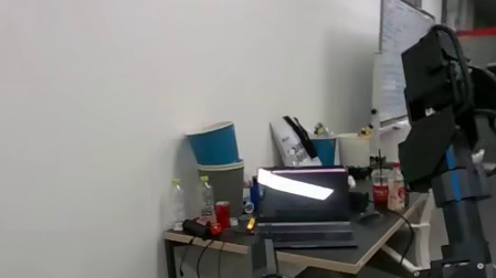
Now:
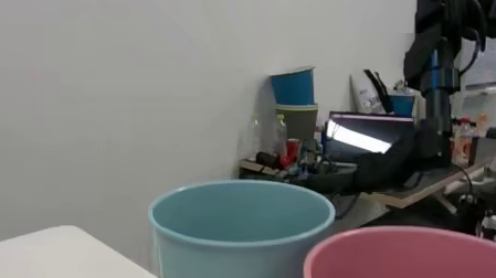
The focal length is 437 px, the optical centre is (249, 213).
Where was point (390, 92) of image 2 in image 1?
[311, 136]
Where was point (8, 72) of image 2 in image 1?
out of view
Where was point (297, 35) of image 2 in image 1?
[212, 89]
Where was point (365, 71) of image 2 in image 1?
[284, 118]
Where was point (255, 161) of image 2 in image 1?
[182, 231]
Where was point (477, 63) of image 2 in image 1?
[387, 100]
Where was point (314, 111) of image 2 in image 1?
[240, 169]
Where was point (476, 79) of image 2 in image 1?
[389, 115]
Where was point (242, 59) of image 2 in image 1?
[155, 120]
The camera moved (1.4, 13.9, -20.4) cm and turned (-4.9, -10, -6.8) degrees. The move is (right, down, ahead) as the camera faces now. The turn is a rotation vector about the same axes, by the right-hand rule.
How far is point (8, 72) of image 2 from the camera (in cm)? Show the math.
In image 1: out of view, so can't triangulate
Depth: about 121.8 cm
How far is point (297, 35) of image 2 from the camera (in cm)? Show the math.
In image 1: (212, 89)
Lens distortion: small
Without the rotation = (212, 89) rotated by (4.9, 10, 6.8) degrees = (306, 48)
Parallax in y = 48 - 35 = 13 px
Pixels from centre = 48 - 213 = -165 px
Depth = (focal length * move down - pixels from centre * move ahead) / parallax = (437 * 13.9 - (-165) * (-20.4)) / 13 = (6074.3 - 3366) / 13 = 2708.3 / 13 = 208.3 cm
